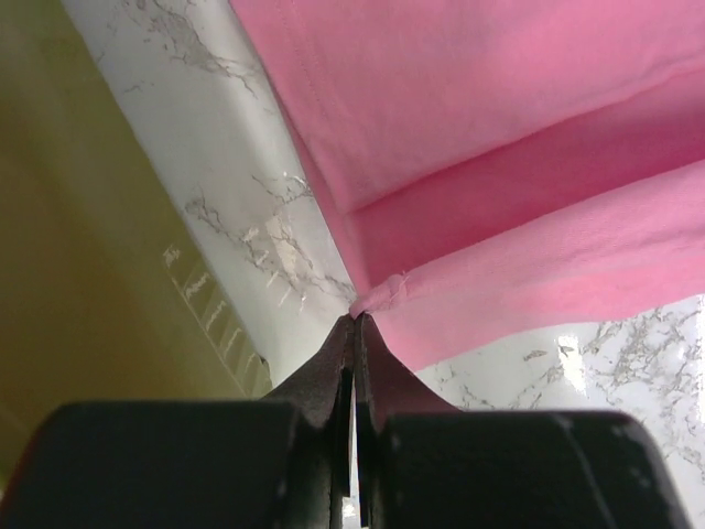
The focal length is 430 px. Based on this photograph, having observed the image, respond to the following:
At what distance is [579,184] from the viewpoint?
0.719 ft

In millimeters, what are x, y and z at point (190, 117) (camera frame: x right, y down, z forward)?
(-81, -72, 207)

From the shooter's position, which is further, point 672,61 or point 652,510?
point 672,61

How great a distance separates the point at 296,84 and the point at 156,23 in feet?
0.214

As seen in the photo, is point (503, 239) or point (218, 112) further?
point (503, 239)

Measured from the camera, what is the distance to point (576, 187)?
22.0 centimetres

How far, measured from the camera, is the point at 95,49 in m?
0.192

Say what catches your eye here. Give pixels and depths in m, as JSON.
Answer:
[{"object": "pink t-shirt", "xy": [496, 165], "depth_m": 0.218}]

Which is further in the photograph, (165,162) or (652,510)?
(165,162)

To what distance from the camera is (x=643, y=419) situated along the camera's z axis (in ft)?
0.991

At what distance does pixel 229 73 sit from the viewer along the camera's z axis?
0.198m

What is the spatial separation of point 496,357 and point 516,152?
0.427 ft

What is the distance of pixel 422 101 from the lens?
20.0 cm

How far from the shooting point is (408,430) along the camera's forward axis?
33mm

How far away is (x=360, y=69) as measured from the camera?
195mm

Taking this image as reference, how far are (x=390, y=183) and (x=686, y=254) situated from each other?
0.557ft

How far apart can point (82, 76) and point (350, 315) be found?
0.156 m

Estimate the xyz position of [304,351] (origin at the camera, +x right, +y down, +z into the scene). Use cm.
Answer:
(-3.4, 5.3, 27.1)
